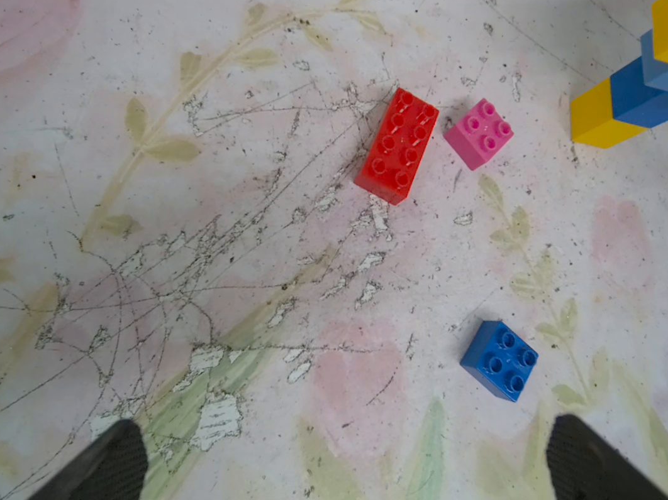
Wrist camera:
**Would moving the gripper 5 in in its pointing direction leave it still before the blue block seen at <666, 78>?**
Yes.

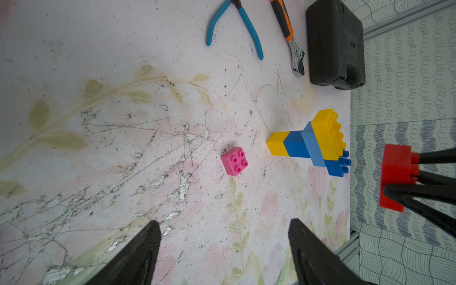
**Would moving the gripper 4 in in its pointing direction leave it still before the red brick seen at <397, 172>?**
No.

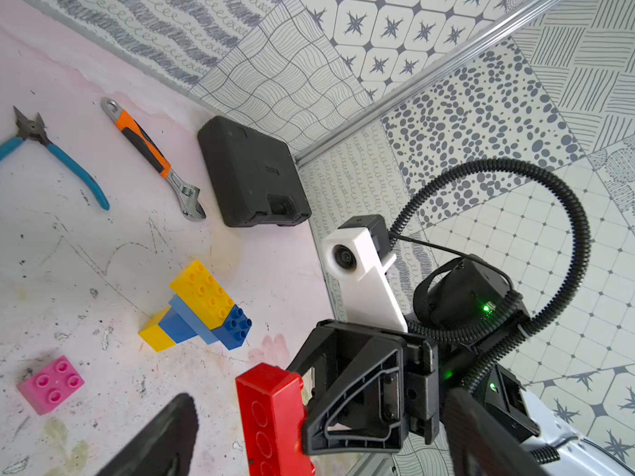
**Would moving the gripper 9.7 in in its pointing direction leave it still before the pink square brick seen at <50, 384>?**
No.

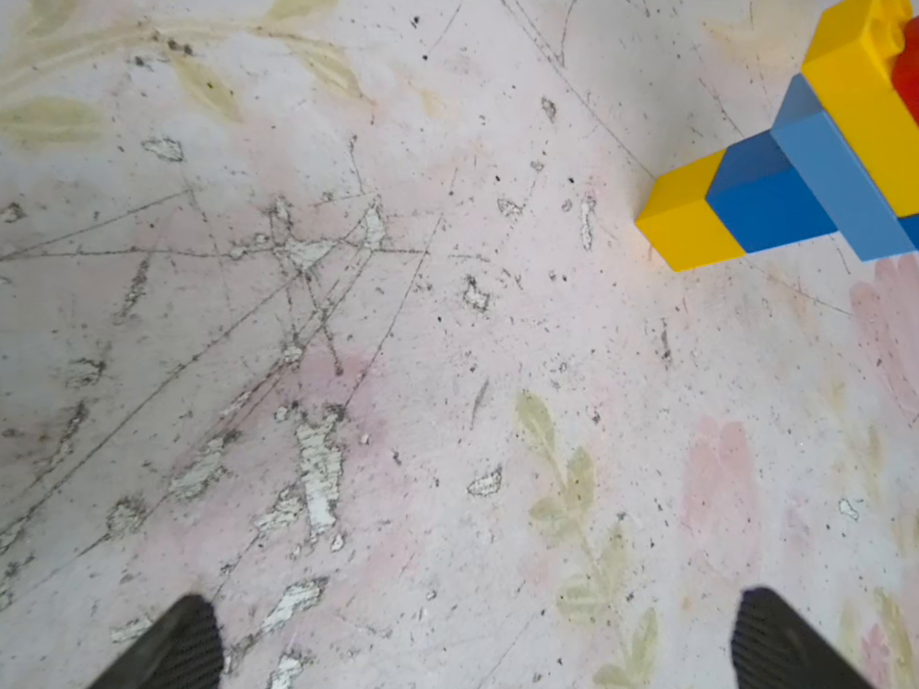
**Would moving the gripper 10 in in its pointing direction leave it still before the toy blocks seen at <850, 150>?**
No.

